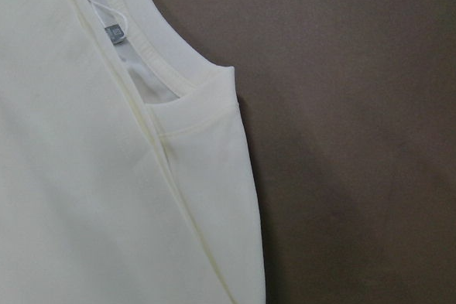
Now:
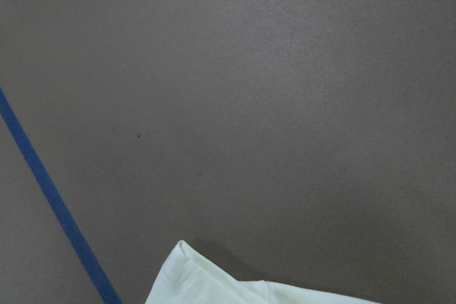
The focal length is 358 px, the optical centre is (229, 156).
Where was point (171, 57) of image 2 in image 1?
out of view
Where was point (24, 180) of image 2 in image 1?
out of view
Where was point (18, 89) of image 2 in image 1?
out of view
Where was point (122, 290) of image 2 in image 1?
out of view
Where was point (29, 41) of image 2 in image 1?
out of view
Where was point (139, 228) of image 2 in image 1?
out of view
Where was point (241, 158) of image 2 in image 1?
out of view
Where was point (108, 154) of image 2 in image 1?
out of view
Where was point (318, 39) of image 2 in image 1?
out of view
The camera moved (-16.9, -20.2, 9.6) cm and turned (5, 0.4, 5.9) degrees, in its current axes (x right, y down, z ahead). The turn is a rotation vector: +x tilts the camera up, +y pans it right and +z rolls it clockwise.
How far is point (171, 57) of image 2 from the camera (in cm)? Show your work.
In image 1: out of view, so can't triangulate
Depth by eye ≈ 24.3 cm
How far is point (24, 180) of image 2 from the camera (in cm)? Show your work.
In image 1: out of view, so can't triangulate
Depth by eye ≈ 25.7 cm
